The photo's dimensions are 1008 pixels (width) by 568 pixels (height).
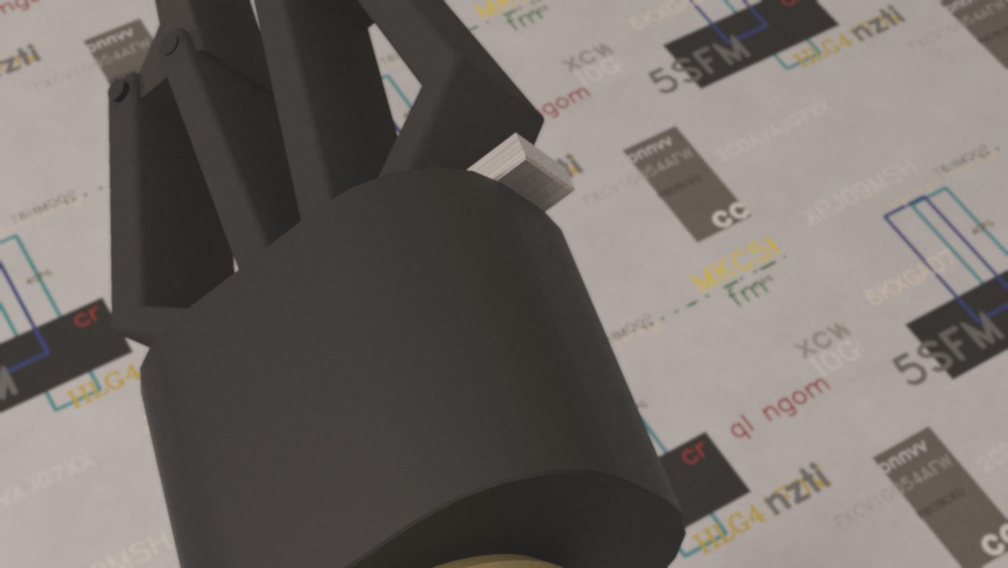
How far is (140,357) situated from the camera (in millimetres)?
1323

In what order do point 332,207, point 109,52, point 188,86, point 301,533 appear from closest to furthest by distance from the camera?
point 301,533 → point 332,207 → point 188,86 → point 109,52

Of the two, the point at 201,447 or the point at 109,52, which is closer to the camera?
the point at 201,447

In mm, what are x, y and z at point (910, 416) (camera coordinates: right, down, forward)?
(304, 99, 1305)

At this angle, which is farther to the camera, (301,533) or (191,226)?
(191,226)

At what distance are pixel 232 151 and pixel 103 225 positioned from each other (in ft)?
3.627

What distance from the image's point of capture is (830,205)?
55.80 inches

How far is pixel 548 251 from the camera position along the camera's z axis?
0.289 meters

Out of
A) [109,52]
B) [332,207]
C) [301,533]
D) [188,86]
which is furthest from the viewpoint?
[109,52]

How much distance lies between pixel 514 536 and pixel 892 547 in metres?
1.033

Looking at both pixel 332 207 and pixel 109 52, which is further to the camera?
pixel 109 52

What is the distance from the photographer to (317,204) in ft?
0.991

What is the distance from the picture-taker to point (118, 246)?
0.331 m

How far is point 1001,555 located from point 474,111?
1030 millimetres

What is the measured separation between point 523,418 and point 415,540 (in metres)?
0.023

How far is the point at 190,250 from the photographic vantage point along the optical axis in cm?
34.1

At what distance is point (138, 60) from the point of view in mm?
1494

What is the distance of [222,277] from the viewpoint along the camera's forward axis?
346mm

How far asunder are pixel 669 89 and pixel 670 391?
0.984 feet

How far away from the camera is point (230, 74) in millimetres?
348

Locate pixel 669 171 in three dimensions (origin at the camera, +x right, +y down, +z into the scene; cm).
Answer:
(13.6, -9.2, 143.4)

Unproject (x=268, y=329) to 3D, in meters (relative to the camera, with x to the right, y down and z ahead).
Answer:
(-0.037, 0.007, 0.278)

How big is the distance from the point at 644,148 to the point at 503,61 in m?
0.150
